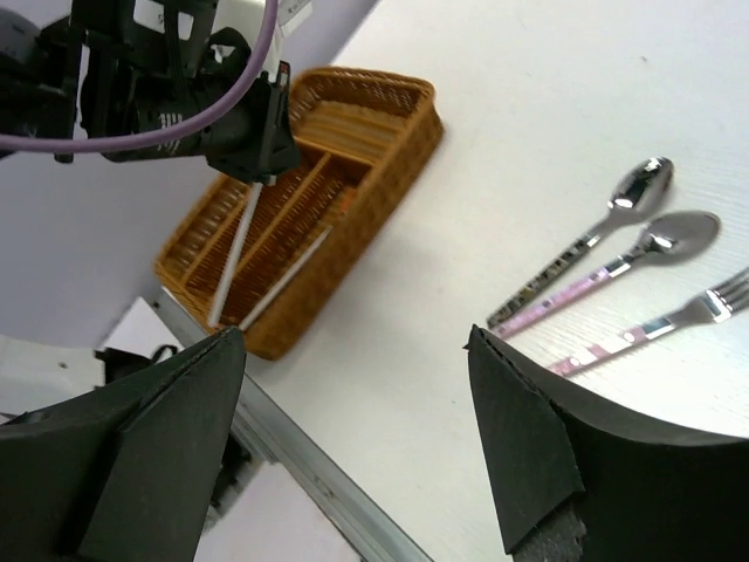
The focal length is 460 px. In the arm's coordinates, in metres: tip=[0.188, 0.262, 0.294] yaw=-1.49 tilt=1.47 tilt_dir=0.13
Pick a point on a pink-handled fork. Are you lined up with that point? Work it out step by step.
Pink-handled fork: at (673, 319)
Going straight down, the gripper lands at: (541, 480)
Error right in the image ≈ 0.124 m
Error up in the image ≈ 0.107 m
Image right, in the arm's axes = (cos(yaw), sin(yaw)) = (cos(-1.49), sin(-1.49)) = (0.081, -0.997)
Image up, in the arm's axes = (-sin(yaw), cos(yaw)) = (0.997, 0.081)
Move = error right × image right + error up × image up = 0.124 × (0.081, -0.997) + 0.107 × (0.997, 0.081) = (0.117, -0.115) m
Goal = tip + move = (0.188, 0.262) + (0.117, -0.115) = (0.305, 0.147) m
Length of the move = √(0.117² + (-0.115)²) = 0.164 m
Lined up (within 0.02 m)? 0.164 ≥ 0.02, so no
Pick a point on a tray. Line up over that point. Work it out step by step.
Tray: at (404, 141)
Going straight down, the gripper lands at: (541, 480)
Error right in the image ≈ -0.069 m
Error up in the image ≈ 0.357 m
Image right, in the arm's axes = (cos(yaw), sin(yaw)) = (cos(-1.49), sin(-1.49)) = (0.081, -0.997)
Image up, in the arm's axes = (-sin(yaw), cos(yaw)) = (0.997, 0.081)
Move = error right × image right + error up × image up = -0.069 × (0.081, -0.997) + 0.357 × (0.997, 0.081) = (0.350, 0.098) m
Goal = tip + move = (0.188, 0.262) + (0.350, 0.098) = (0.538, 0.360) m
Length of the move = √(0.350² + 0.098²) = 0.363 m
Lined up to begin with (within 0.02 m)? 0.363 ≥ 0.02, so no
